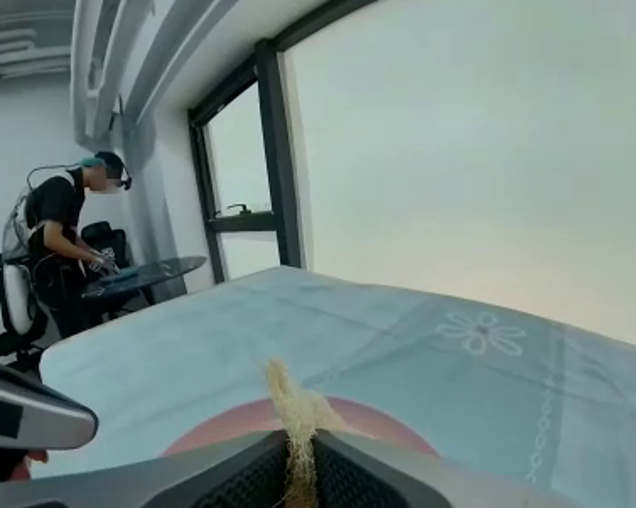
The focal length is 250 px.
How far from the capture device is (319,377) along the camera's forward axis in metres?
0.307

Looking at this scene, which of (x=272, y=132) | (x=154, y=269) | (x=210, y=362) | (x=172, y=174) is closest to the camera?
(x=210, y=362)

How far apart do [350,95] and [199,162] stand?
1284 millimetres

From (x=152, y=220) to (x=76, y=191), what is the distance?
953mm

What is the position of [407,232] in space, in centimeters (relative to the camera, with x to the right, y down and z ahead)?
(32.9, -8.6, 93.0)

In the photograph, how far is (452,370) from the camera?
11.76 inches

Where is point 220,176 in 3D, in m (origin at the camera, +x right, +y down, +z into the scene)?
(-0.688, -0.573, 1.756)

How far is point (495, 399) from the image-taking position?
23.7cm

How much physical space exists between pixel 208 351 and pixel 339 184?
35.53 inches

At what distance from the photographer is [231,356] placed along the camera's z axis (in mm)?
365

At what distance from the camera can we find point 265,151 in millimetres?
1239

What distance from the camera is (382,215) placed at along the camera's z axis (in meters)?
0.994

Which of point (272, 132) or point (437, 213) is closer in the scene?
point (437, 213)

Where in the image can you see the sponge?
(297,416)

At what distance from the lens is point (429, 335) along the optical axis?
392 mm

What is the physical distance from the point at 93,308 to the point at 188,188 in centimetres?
106.3

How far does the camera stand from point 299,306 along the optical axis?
1.823 feet

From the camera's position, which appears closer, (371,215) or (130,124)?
(371,215)
